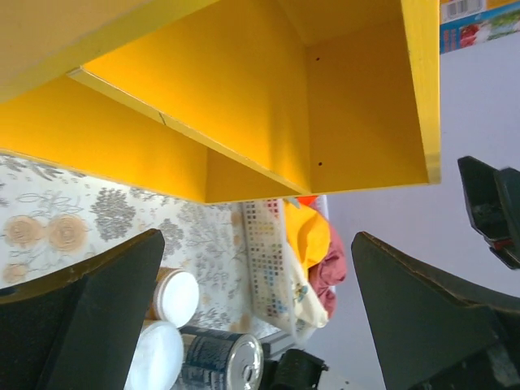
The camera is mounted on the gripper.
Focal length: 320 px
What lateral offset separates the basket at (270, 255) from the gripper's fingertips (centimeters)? 1.9 cm right, roughly.
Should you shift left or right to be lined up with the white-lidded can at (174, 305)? I'd say left.
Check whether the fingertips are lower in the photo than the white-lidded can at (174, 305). No.
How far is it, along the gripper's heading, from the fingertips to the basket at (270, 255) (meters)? Close to 0.213 m.
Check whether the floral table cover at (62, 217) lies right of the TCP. no
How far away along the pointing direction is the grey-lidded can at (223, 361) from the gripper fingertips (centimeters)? 1.2 cm from the fingertips.
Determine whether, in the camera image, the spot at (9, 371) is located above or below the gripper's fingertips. In the camera image, the spot at (9, 371) is below the gripper's fingertips.
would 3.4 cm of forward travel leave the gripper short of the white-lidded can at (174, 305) yes
